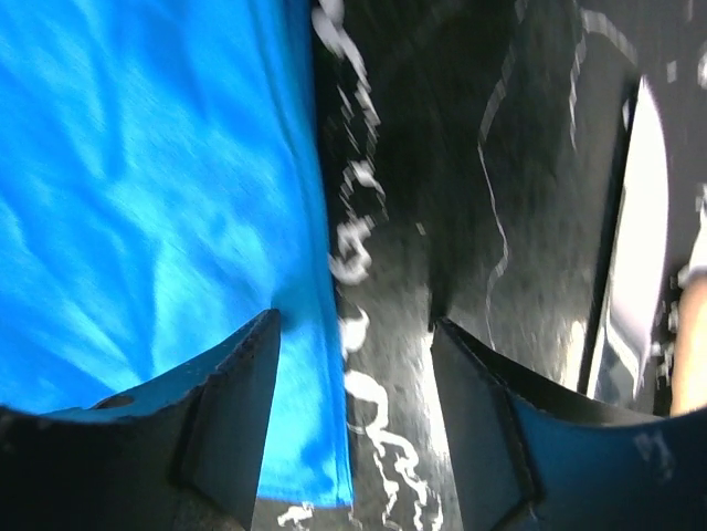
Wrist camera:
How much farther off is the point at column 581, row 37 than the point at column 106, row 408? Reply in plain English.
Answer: 2.8 cm, approximately.
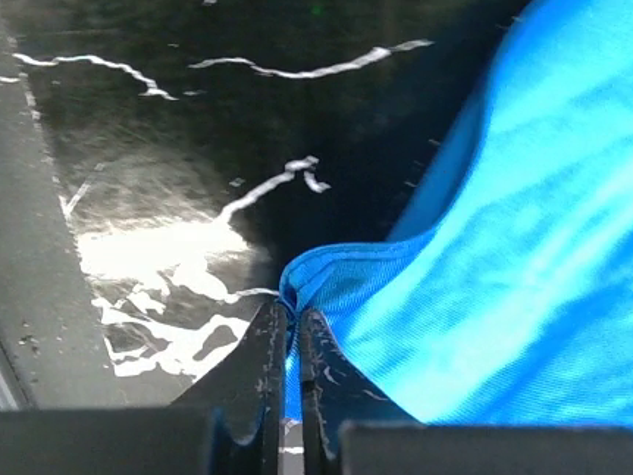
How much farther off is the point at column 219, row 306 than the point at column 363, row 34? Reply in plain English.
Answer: 3.8 cm, approximately.
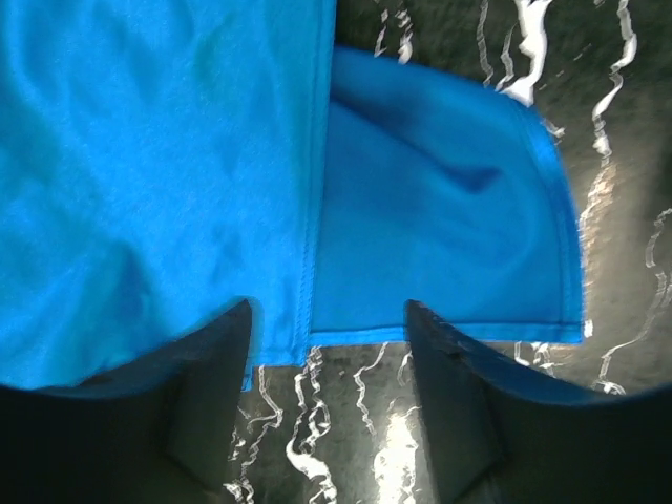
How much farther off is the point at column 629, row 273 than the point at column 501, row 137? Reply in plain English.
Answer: 3.7 cm, approximately.
